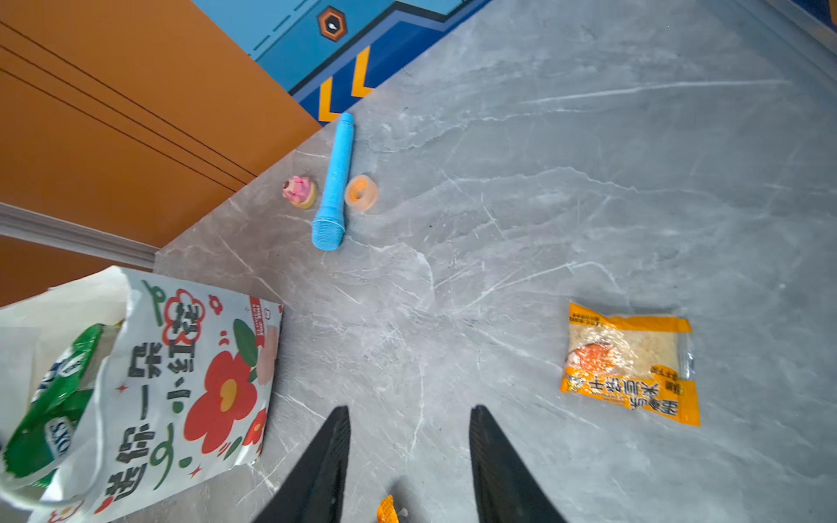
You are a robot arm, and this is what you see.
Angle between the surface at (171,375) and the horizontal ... 71 deg
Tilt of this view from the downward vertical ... 32 deg
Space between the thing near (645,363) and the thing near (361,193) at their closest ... 299 mm
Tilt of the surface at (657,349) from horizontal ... 26 deg
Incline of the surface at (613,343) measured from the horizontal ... 20 deg
